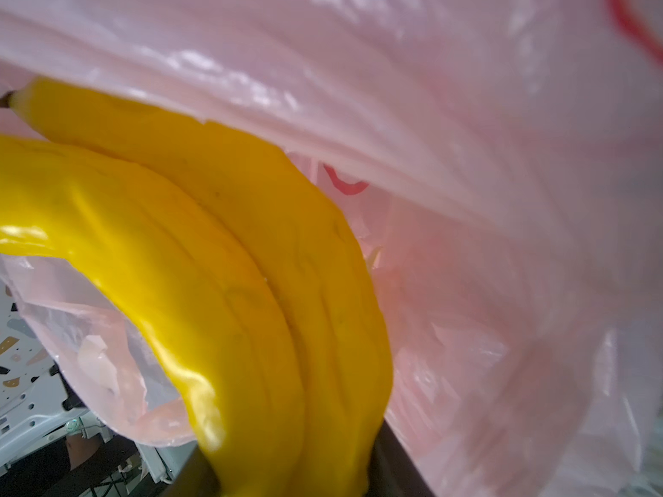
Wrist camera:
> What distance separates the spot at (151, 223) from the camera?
Roughly 0.058 m
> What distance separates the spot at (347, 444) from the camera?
Roughly 0.065 m
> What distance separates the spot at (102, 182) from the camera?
Roughly 0.056 m
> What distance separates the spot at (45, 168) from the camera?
Roughly 0.053 m
